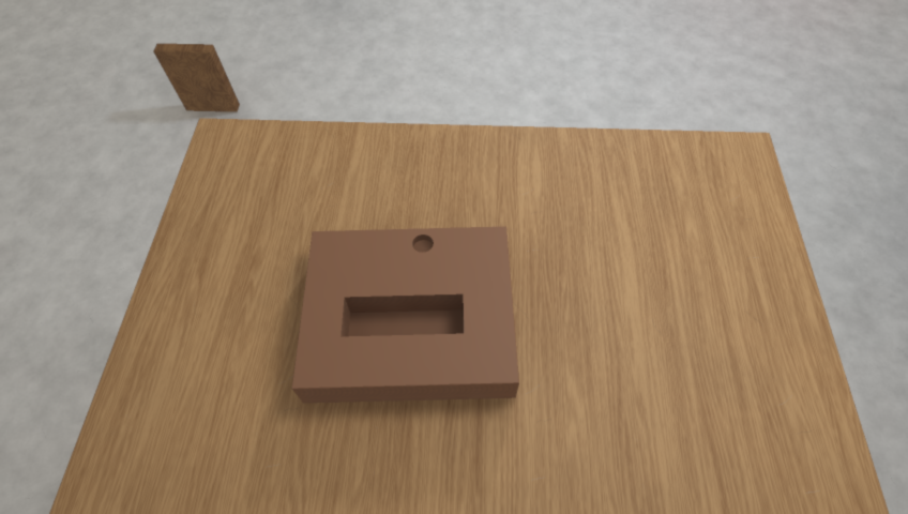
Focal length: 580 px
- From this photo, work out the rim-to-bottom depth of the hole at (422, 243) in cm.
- 1.0 centimeters
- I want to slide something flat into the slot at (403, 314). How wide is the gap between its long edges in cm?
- 3.9 centimeters
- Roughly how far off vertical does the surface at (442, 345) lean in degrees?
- 90°
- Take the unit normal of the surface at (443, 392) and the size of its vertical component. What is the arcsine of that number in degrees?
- 0°
